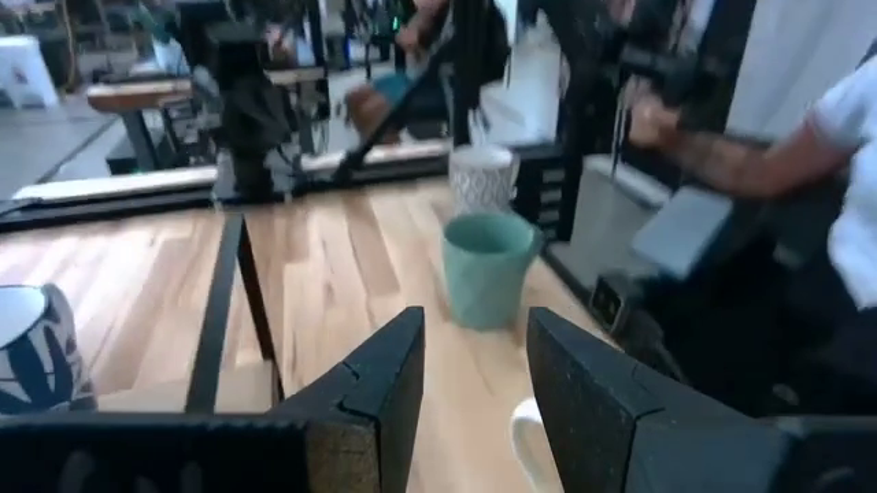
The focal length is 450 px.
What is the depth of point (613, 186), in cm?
267.6
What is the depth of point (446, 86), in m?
0.734
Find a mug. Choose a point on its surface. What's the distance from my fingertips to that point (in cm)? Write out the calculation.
Where the fingertips would meet: at (482, 327), depth ≈ 11.0 cm
Mug: at (483, 165), depth ≈ 56.1 cm
Forward = object depth − fingertip depth = 56.1 − 11.0 = 45.1 cm
Right of the fingertips ≈ 4.3 cm
Down from the fingertips ≈ -12.7 cm
Distance = √(forward² + right² + down²) = √(45.1² + 4.3² + (-12.7)²) = 47.1 cm
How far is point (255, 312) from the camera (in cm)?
34.3
